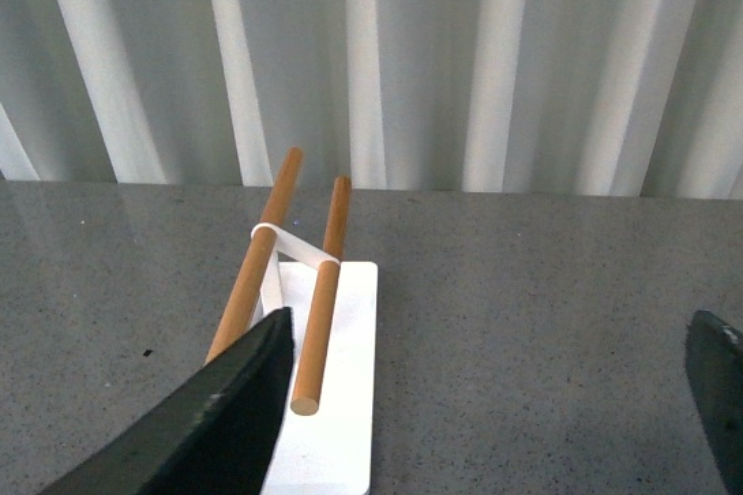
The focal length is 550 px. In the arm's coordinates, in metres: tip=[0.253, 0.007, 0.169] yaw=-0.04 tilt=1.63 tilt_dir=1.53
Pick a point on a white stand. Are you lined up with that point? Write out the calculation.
White stand: at (319, 468)
Where the gripper would land if lowered vertically: below the picture
Gap right in the picture ≈ -0.080 m
Gap up in the picture ≈ 0.170 m
Picture right, in the arm's axes = (cos(yaw), sin(yaw)) = (cos(-0.04), sin(-0.04)) = (0.999, -0.040)
Picture up, in the arm's axes = (-sin(yaw), cos(yaw)) = (0.040, 0.999)
Move = gap right × picture right + gap up × picture up = -0.080 × (0.999, -0.040) + 0.170 × (0.040, 0.999) = (-0.073, 0.173) m
Goal = tip + move = (0.253, 0.007) + (-0.073, 0.173) = (0.180, 0.180) m
Distance to move = √((-0.073)² + 0.173²) = 0.188 m
Lined up (within 0.02 m)? 0.188 ≥ 0.02, so no
